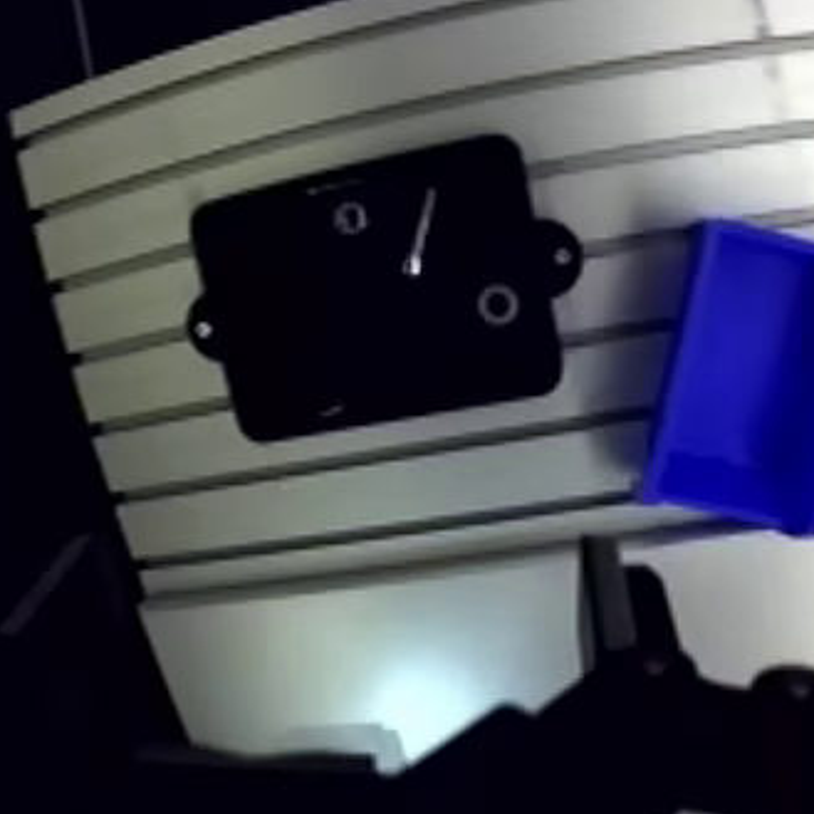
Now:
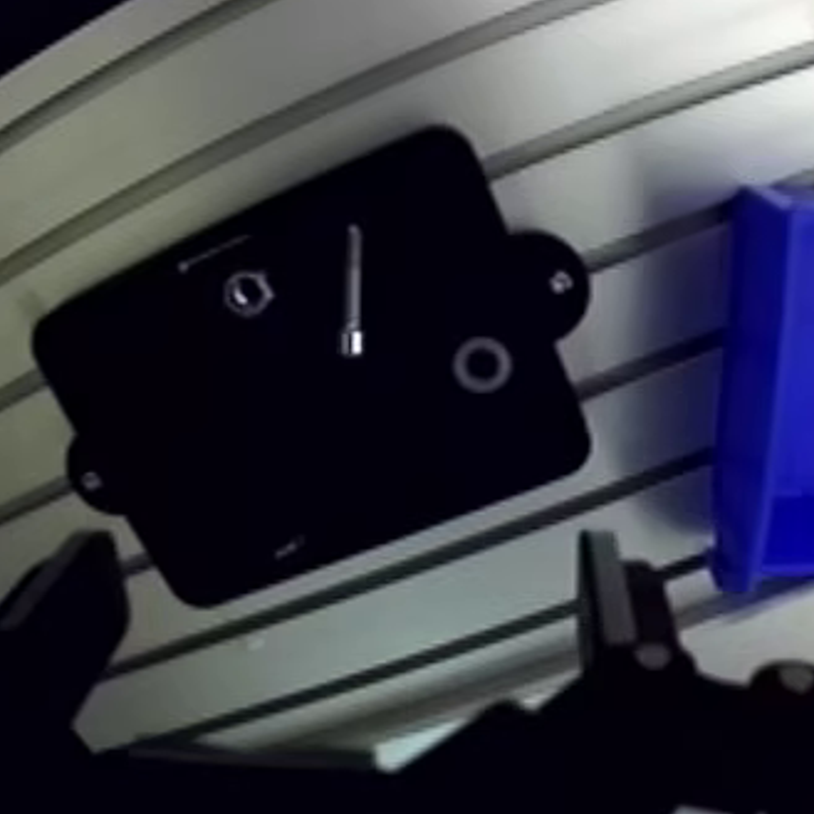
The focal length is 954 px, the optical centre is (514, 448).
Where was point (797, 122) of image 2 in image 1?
[751, 180]
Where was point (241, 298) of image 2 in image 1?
[344, 221]
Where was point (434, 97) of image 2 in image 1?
[503, 116]
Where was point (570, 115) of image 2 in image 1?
[592, 146]
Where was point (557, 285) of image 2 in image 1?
[560, 258]
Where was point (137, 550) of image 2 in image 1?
[223, 393]
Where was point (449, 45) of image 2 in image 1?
[520, 83]
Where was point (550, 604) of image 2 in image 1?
[515, 504]
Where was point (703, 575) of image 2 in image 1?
[631, 508]
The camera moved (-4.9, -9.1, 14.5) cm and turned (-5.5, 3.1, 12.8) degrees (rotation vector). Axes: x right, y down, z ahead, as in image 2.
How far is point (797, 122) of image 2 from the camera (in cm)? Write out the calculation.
Same point in image 1: (751, 180)
Lens distortion: too large to triangulate
Estimated depth ≈ 34.9 cm
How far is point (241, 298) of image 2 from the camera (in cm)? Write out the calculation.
Same point in image 1: (344, 221)
Lens distortion: too large to triangulate
Estimated depth ≈ 36.0 cm
